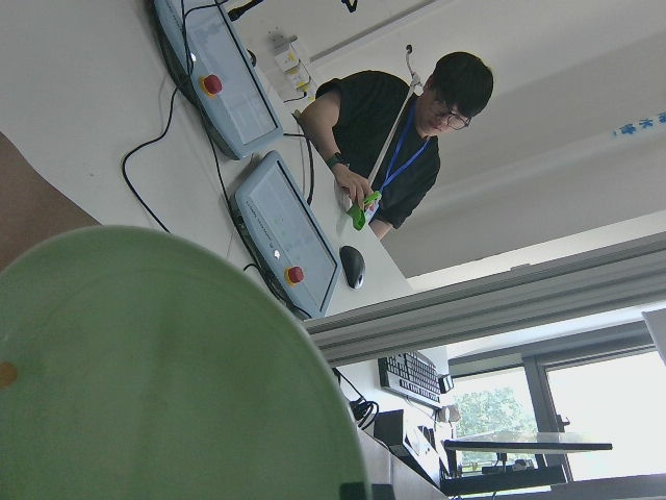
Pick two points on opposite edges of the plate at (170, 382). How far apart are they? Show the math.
Real size ≈ 13.4 cm
Edges: (10, 363), (325, 363)
Size in the image = 325 - 10 = 315 px
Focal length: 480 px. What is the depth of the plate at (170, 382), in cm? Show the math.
Distance from the camera = focal length × real size / size in the image = 480 × 13.4 / 315 = 20.4 cm
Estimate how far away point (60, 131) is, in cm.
54.4
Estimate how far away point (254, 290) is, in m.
0.208
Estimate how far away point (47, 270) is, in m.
0.204
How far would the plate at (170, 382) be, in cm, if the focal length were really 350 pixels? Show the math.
Distance from the camera = focal length × real size / size in the image = 350 × 13.4 / 315 = 14.9 cm
